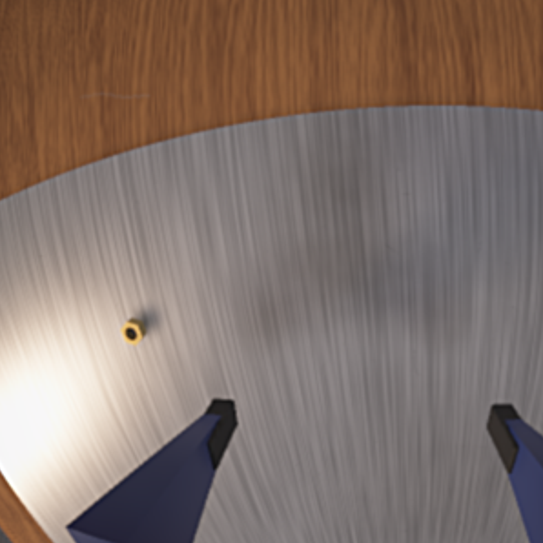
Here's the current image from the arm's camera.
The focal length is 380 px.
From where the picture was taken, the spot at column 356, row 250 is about five inches away.
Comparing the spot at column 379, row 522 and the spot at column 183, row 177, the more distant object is the spot at column 379, row 522.
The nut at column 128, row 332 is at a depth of six inches.
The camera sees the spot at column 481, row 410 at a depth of six inches.
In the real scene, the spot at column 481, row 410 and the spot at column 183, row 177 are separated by six inches, point to point.
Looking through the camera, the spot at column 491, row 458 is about six inches away.
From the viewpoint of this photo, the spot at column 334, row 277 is five inches away.
